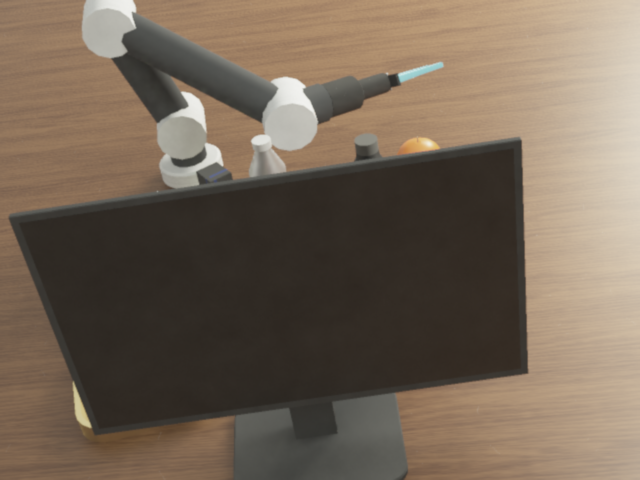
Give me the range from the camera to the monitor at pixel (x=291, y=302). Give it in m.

1.16 metres

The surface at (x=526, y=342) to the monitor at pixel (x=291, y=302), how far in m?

0.29 metres

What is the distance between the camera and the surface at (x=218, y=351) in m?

1.20 metres

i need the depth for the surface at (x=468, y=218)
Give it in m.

1.11 metres

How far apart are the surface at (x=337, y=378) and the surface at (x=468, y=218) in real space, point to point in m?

0.27 metres

